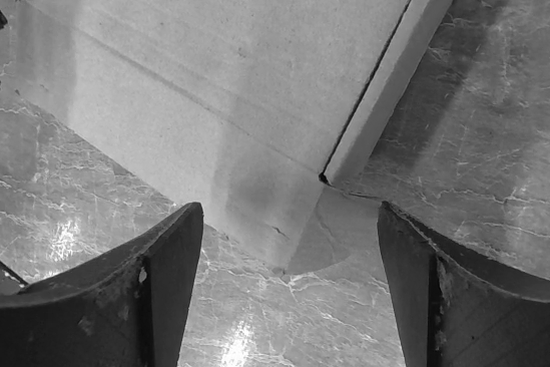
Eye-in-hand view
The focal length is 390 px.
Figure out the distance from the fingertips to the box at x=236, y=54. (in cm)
6.3 centimeters

